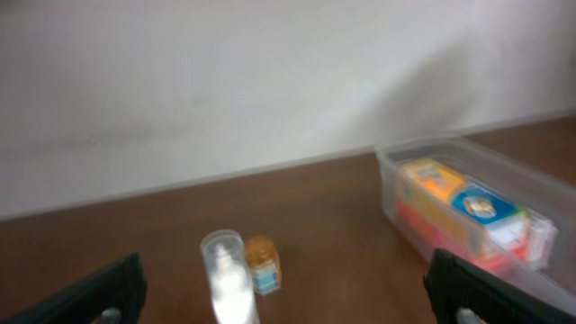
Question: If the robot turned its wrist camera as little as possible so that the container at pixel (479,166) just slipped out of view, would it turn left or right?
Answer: left

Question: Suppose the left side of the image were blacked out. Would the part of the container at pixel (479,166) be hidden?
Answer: no

